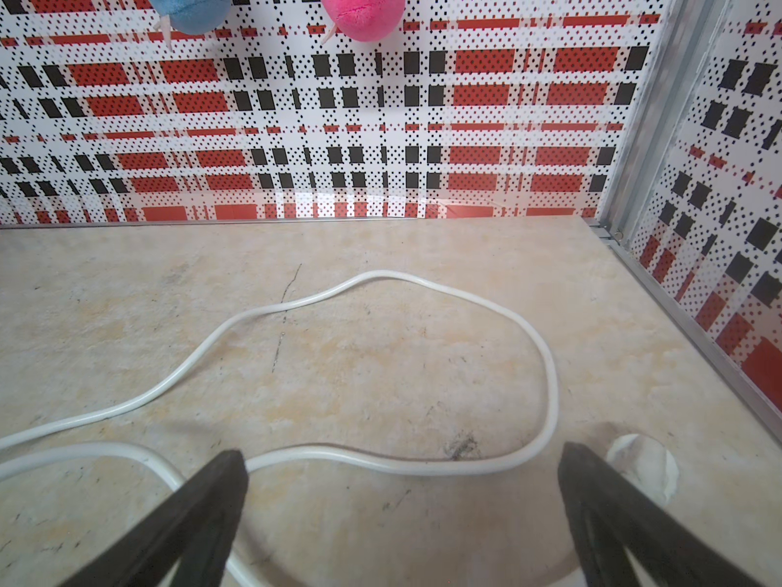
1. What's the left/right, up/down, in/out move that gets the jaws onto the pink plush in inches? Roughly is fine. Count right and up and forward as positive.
(-1, 6, 11)
